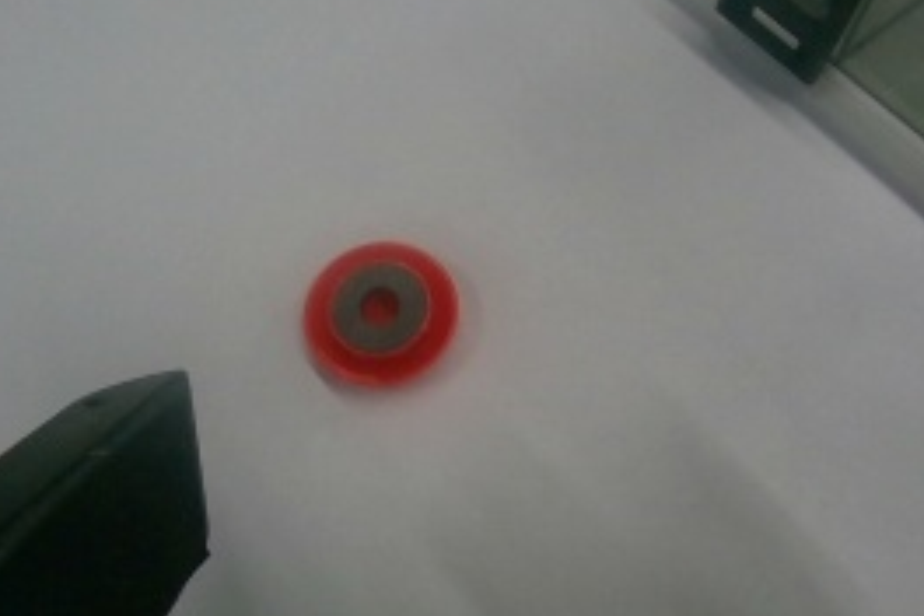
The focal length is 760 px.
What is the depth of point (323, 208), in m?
0.158
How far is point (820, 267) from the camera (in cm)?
14.8
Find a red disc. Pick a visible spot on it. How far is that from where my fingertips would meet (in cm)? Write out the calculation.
Where the fingertips would meet: at (559, 407), depth: about 11.2 cm
Red disc: at (383, 299), depth: about 14.3 cm
Ahead = object depth - fingertip depth = 14.3 - 11.2 = 3.1 cm
Right of the fingertips: about -3.1 cm
Down from the fingertips: about -1.9 cm
Distance = sqrt(ahead^2 + right^2 + down^2) = sqrt(3.1^2 + (-3.1)^2 + (-1.9)^2) = 4.8 cm
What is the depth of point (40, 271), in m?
0.156
